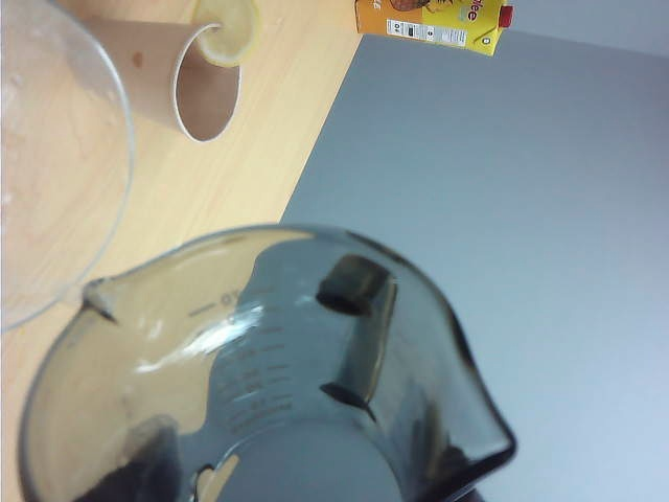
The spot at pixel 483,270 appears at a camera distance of 27.2 inches.
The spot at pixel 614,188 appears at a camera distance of 28.0 inches.
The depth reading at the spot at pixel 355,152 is 30.5 inches.
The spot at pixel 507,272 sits 27.0 inches from the camera.
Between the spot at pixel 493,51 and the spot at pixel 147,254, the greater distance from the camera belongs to the spot at pixel 493,51.
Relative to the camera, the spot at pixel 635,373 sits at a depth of 24.7 inches.
